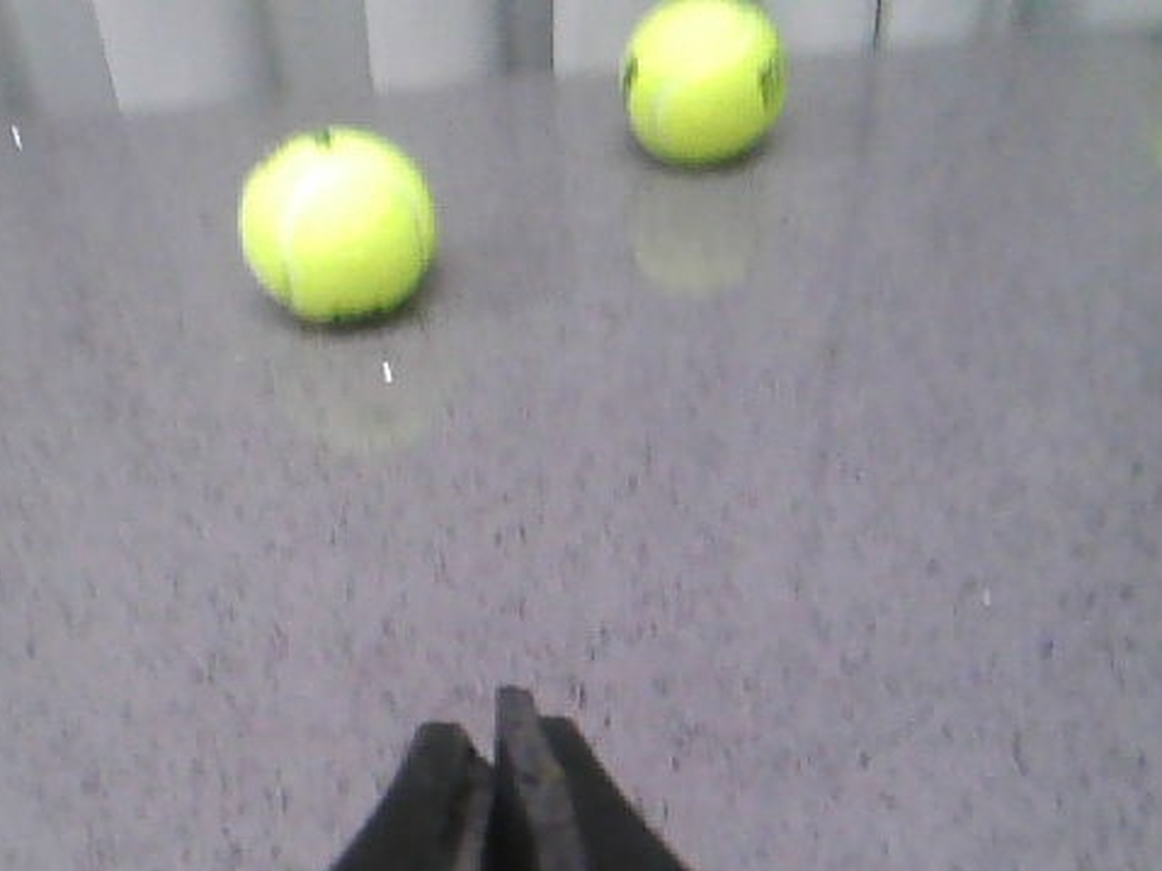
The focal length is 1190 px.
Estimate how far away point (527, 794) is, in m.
0.102
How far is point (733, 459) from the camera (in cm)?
36.1
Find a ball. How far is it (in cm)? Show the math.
Location: (338, 229)
Opposite edges: (238, 224), (435, 224)
Size in pixels = 435 - 238 = 197 px
True size: about 7.1 cm
Depth = focal length * true size / size in pixels = 1190 * 7.1 / 197 = 42.9 cm
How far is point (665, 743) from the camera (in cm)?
28.2
